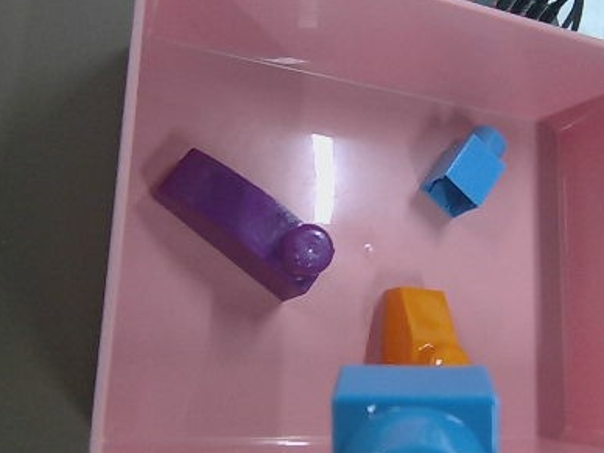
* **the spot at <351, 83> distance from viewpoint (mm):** 456
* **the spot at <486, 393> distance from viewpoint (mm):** 137
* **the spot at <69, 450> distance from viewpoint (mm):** 350
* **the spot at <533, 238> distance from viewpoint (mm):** 481
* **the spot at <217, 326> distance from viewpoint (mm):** 391
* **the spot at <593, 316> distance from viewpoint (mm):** 444
